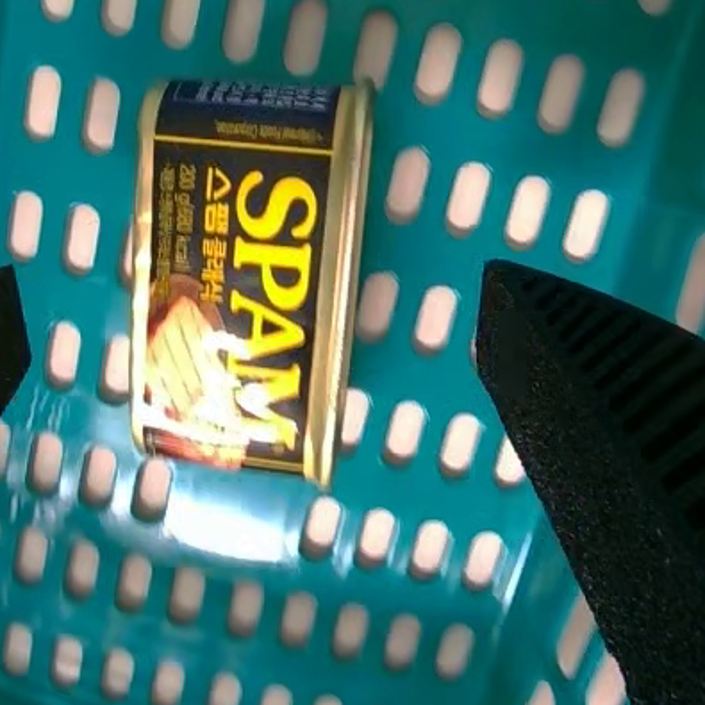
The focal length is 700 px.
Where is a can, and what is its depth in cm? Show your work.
Location: (245, 279)
Edges: (229, 468), (260, 84)
Size in the image = √((260 − 229)² + (468 − 84)²) = 385 px
Actual size ≈ 9.3 cm
Depth = focal length × actual size ÷ size in the image = 700 × 9.3 ÷ 385 = 16.9 cm
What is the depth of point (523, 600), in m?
0.226
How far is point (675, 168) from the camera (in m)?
0.194
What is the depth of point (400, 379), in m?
0.217
